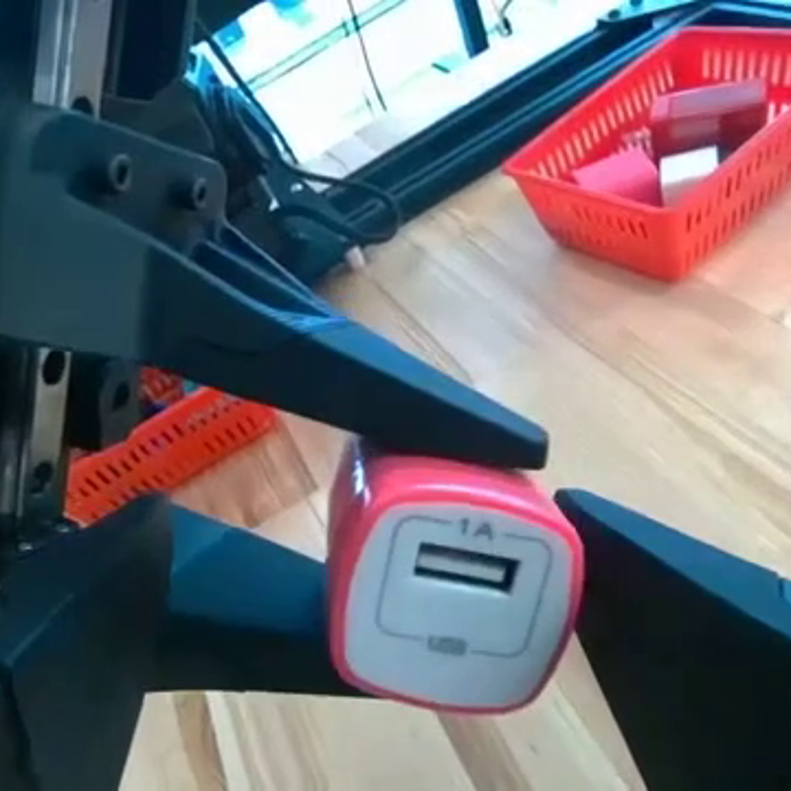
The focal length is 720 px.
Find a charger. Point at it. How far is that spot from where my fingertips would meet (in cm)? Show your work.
Where the fingertips would meet: pixel (378, 517), depth ≈ 10.9 cm
Charger: pixel (453, 541), depth ≈ 8.5 cm
Forward = object depth − fingertip depth = 8.5 − 10.9 = -2.4 cm
Right of the fingertips ≈ 0.7 cm
Down from the fingertips ≈ -0.1 cm
Straight-line distance = √(forward² + right² + down²) = √((-2.4)² + 0.7² + (-0.1)²) = 2.5 cm
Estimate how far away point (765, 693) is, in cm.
6.5
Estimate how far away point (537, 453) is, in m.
0.095
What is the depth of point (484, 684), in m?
0.089
